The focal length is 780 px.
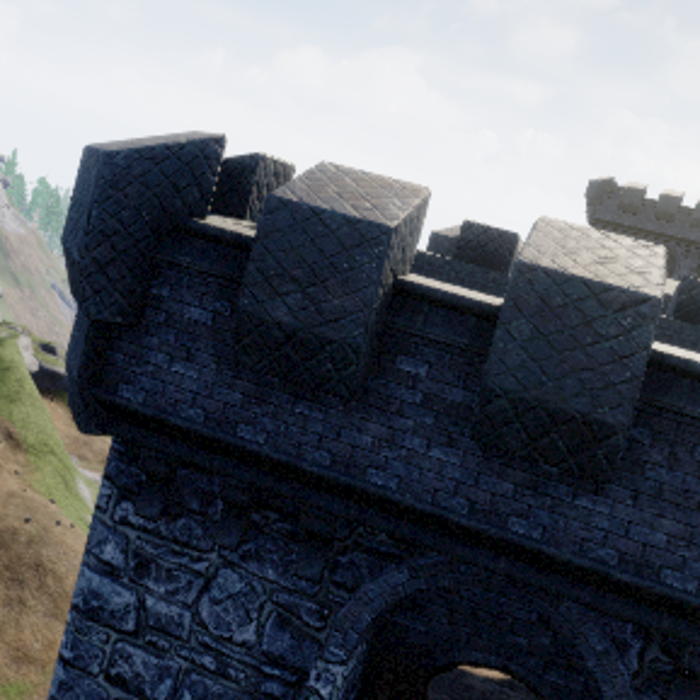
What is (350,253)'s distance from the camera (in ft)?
24.5

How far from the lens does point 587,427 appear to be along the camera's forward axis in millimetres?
6982

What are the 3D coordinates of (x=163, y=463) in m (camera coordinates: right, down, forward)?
(-2.02, 1.21, 9.05)

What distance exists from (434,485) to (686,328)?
34.7 feet

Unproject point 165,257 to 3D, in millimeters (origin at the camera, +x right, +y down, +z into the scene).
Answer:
(-1957, -1038, 8553)

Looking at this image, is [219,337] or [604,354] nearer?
[604,354]

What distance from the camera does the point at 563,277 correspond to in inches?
270

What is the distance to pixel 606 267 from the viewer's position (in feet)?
23.1

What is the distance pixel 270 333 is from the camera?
7865mm

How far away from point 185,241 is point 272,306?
1.55 m

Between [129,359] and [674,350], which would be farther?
[129,359]

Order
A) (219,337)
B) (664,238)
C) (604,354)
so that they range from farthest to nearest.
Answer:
1. (664,238)
2. (219,337)
3. (604,354)

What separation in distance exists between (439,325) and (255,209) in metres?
4.38

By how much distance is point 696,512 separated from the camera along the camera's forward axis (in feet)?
23.6

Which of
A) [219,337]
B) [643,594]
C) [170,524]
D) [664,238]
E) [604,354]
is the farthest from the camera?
[664,238]

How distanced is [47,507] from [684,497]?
32189 millimetres

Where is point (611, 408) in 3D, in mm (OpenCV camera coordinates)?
(2356, 497, 6841)

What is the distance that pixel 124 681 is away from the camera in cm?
986

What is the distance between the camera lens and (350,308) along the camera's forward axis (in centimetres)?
751

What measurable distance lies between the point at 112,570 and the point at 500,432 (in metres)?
5.14

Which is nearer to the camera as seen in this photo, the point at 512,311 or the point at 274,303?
the point at 512,311

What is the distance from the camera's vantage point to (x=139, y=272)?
8.64 m

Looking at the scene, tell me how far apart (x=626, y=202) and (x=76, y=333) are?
49.2 metres
